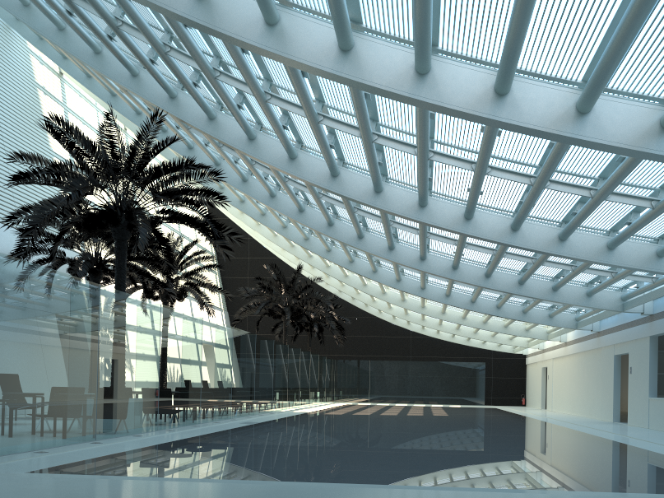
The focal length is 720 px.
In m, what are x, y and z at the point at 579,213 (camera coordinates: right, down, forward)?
(4.27, -0.60, 12.50)

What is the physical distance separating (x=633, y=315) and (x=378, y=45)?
1575 centimetres

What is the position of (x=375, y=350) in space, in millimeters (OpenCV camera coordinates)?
(2755, 6378, 45093)

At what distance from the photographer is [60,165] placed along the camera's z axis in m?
14.5

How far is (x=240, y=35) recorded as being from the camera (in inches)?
363

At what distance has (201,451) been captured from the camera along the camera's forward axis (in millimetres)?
10856

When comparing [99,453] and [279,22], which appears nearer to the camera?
[279,22]

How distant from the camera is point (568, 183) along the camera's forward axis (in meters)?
11.6

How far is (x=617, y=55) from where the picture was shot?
7122 mm

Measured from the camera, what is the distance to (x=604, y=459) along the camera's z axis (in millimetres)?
10649

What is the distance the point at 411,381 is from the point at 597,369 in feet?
60.5

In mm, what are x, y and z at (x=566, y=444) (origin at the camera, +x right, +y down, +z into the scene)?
(4608, 3802, 13504)

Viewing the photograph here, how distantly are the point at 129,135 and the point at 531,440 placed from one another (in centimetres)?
2759

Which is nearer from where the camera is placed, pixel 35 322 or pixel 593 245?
pixel 35 322

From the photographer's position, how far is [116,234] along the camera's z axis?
16.0 meters

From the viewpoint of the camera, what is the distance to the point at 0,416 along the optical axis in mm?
9314

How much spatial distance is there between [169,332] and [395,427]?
21.3 feet

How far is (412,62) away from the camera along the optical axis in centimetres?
889

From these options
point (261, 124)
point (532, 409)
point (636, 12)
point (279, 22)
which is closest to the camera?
point (636, 12)

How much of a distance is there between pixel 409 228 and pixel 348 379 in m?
27.0

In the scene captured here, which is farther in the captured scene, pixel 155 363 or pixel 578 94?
pixel 155 363

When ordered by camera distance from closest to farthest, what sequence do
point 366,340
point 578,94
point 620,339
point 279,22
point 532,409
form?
point 578,94 < point 279,22 < point 620,339 < point 532,409 < point 366,340

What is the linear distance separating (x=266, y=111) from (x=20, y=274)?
500 centimetres
